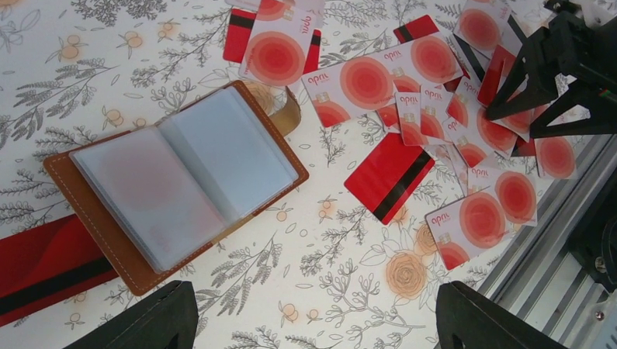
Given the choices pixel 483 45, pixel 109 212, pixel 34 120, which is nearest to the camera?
pixel 109 212

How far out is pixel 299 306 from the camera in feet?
0.86

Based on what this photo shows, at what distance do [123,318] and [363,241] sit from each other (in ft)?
0.78

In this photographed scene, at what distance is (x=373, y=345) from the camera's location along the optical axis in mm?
271

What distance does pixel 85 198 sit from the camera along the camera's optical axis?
0.21 meters

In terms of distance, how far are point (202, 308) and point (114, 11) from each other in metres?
0.25

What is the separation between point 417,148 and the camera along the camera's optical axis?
0.32 meters

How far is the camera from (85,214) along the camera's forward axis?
0.676 feet

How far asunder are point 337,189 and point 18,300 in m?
0.24

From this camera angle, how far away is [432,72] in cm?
34.4

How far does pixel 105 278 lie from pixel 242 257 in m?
0.10

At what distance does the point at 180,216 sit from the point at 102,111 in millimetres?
109

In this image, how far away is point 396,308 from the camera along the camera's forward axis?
0.28 m

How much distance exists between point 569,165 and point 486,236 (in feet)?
0.48

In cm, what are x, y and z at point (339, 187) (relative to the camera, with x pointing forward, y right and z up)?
(29.4, 2.7, -1.1)

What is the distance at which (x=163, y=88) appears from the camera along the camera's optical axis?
27.4cm

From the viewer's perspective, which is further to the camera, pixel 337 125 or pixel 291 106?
pixel 337 125

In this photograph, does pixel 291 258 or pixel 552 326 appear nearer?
pixel 291 258

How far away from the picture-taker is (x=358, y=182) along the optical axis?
299mm

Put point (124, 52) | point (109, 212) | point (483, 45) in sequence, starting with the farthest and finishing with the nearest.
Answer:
point (483, 45), point (124, 52), point (109, 212)

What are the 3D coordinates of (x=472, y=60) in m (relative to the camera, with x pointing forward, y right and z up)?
(0.365, 0.180, 0.125)

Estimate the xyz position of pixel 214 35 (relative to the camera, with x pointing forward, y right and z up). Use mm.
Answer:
(296, -82, 122)

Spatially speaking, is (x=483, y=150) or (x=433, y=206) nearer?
(x=433, y=206)
